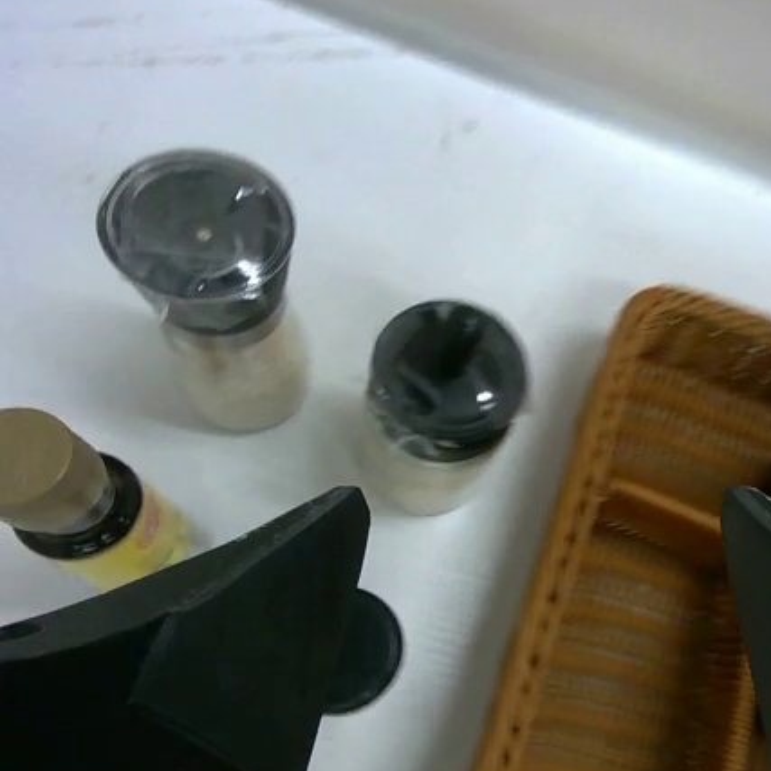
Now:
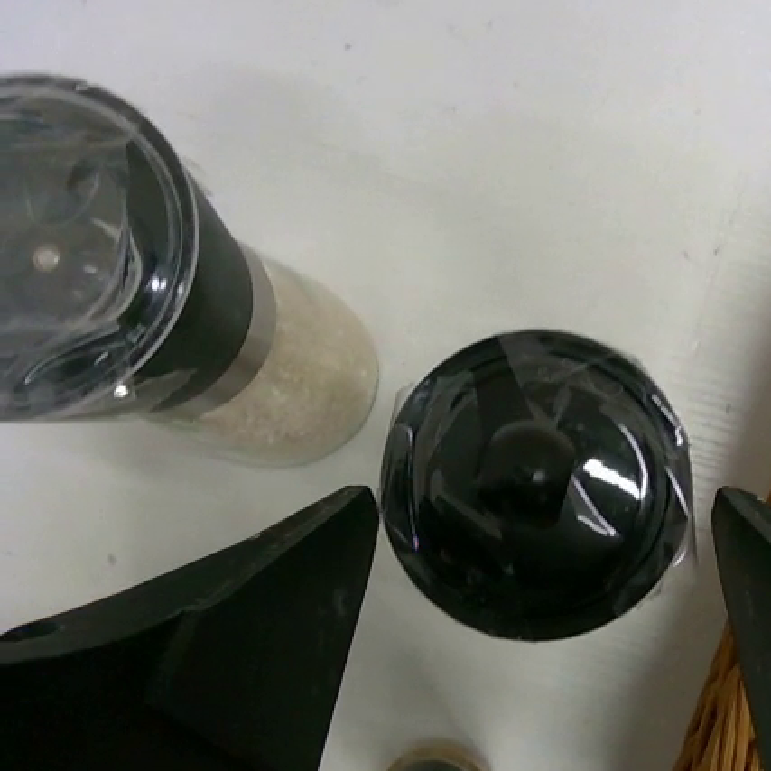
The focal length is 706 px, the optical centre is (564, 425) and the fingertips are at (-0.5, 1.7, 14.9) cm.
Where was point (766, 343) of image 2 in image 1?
[554, 376]
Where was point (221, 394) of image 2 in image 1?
[237, 342]
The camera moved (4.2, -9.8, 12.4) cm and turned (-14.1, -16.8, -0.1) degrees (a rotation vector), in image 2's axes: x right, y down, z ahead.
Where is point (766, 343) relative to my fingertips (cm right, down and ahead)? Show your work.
In image 1: (554, 376)
Lens distortion: small
Corrected for the turn = (554, 376) rotated by (14.1, 16.8, 0.1) degrees = (773, 188)
Shift in y = 188 - 343 = -155 px
Pixels from centre = 188 - 425 = -237 px
Depth = (focal length · move down - pixels from centre · move ahead) / shift = (706 · (-9.8) - (-237) · 12.4) / (-155) = (-6918.8 - (-2938.8)) / (-155) = -3980 / (-155) = 25.7 cm
Right of the camera = (x - centre x) · depth / focal length = (766 - 564) · 25.7 / 706 = 7.4 cm
Down from the camera = (y - centre y) · depth / focal length = (343 - 425) · 25.7 / 706 = -3.0 cm
From the fingertips = (right, down, depth) - fingertips = (7.4, -3.0, 25.7) - (-0.5, 1.7, 14.9) = (7.9, -4.7, 10.8) cm
Would closing now pinch that exact spot? no
